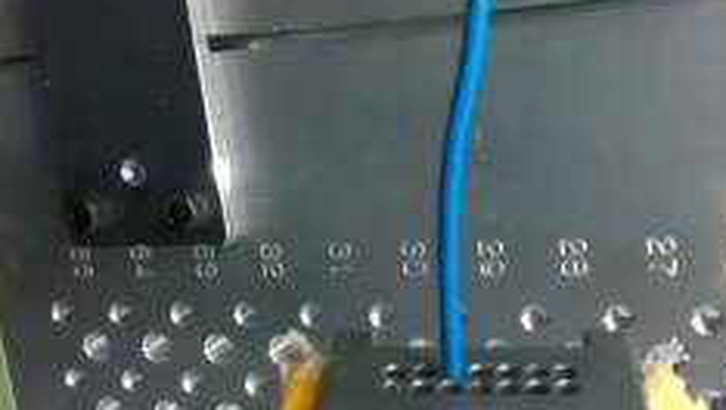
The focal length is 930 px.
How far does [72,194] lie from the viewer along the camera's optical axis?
26.0 centimetres

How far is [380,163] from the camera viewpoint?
0.226 m

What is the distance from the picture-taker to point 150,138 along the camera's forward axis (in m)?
0.246

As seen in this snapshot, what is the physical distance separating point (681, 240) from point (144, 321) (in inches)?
5.83

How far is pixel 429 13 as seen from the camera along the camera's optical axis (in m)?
0.213

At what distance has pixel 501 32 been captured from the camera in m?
0.207

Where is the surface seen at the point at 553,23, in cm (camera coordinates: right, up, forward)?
(4.1, 3.9, 20.2)

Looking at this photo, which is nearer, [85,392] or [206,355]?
[206,355]

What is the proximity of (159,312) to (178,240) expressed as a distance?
0.026m

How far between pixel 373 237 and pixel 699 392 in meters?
0.086

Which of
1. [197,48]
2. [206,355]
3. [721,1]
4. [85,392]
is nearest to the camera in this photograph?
[721,1]

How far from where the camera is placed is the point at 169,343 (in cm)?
26.4

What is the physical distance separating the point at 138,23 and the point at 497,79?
92 mm

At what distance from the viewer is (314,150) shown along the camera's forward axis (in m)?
0.233

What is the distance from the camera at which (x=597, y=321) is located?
212 millimetres

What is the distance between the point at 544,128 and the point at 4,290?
6.63 inches

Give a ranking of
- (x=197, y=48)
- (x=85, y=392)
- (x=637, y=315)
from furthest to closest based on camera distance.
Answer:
(x=85, y=392) > (x=197, y=48) > (x=637, y=315)

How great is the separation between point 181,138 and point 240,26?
0.032m

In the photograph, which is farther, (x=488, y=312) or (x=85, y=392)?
(x=85, y=392)

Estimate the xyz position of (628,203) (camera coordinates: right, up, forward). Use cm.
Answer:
(5.9, 0.1, 20.3)

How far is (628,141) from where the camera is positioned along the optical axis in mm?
200

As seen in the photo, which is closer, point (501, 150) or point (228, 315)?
point (501, 150)

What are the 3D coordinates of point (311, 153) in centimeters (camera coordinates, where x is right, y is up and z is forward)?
(-1.2, 1.2, 23.3)
